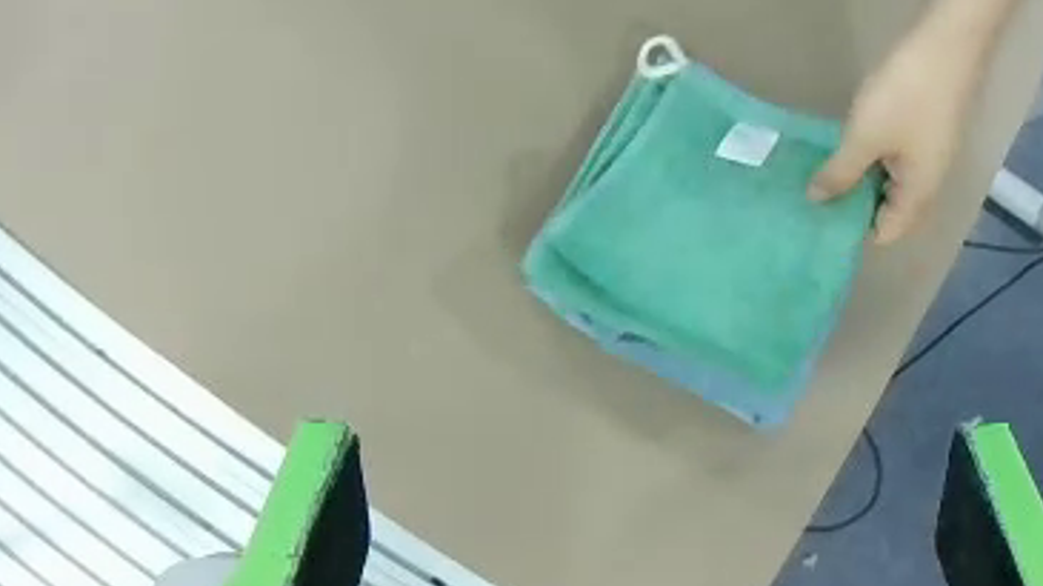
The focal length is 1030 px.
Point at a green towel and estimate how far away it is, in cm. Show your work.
Location: (687, 252)
Edges: (584, 165), (843, 298)
Size in pixels = sqrt((843 - 584)**2 + (298 - 165)**2) = 291 px
Physical size ~ 17.6 cm
Distance from the camera = focal length * physical size / size in pixels = 1030 * 17.6 / 291 = 62.3 cm
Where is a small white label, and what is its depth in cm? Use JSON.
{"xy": [750, 141], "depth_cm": 63.0}
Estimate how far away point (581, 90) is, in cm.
67.2
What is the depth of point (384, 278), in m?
0.618
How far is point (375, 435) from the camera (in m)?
0.595
